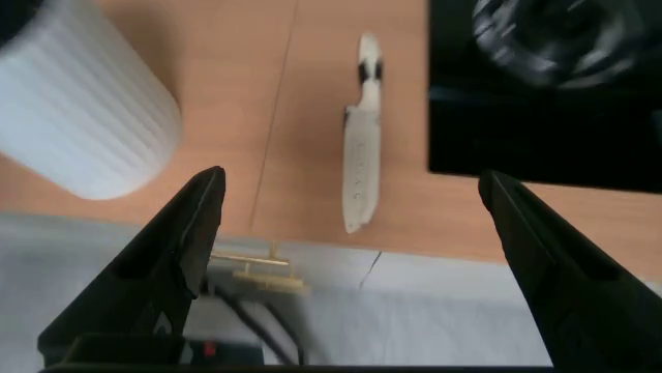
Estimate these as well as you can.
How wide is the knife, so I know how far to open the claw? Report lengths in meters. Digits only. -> 0.043
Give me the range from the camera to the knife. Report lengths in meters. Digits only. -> 0.395
